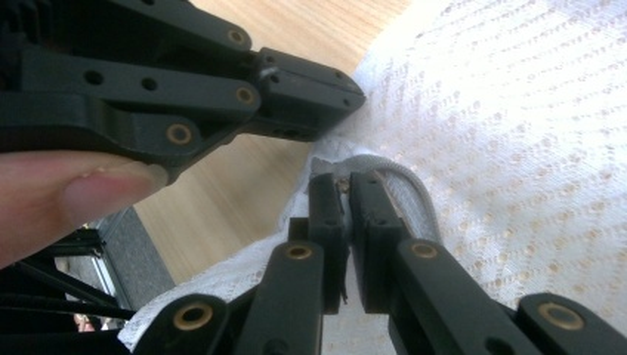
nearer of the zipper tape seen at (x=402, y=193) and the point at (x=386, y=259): point at (x=386, y=259)
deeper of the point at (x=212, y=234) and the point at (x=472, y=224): point at (x=212, y=234)
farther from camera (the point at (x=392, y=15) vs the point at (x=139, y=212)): point at (x=139, y=212)
